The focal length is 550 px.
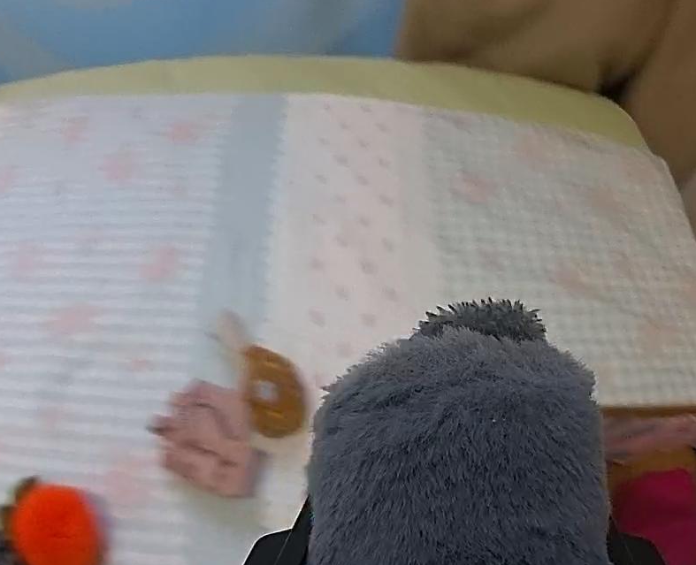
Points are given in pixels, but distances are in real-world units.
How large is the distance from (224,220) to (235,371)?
192 mm

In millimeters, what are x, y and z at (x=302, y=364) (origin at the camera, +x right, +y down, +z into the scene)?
(-44, 76, 507)

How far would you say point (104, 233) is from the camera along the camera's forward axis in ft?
1.946

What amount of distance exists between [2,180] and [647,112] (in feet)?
3.207

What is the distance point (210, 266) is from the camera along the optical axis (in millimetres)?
571

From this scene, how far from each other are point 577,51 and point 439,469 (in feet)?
2.583

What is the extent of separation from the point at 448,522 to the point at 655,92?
874 mm

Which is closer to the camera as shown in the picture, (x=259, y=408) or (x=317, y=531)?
(x=317, y=531)

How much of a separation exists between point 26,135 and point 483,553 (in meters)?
0.856

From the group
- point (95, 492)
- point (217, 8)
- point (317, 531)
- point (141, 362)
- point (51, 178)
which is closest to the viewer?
point (317, 531)

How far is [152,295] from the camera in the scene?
0.545 metres

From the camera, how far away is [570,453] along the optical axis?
3.44 inches

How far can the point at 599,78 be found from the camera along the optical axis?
2.426ft

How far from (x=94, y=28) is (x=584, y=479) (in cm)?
105.1

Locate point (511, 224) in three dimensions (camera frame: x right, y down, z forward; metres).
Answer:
(0.194, -0.073, 0.635)

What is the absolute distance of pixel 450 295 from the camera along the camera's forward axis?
565 millimetres

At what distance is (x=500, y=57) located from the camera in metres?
0.753

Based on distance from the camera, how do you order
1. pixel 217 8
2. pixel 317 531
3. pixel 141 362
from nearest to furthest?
pixel 317 531 < pixel 141 362 < pixel 217 8

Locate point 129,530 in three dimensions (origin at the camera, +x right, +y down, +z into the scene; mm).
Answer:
(-195, 199, 404)

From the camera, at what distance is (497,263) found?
596 millimetres

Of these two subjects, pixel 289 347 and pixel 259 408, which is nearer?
pixel 259 408

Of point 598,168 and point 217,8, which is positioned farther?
point 217,8

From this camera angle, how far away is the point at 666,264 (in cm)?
62.3
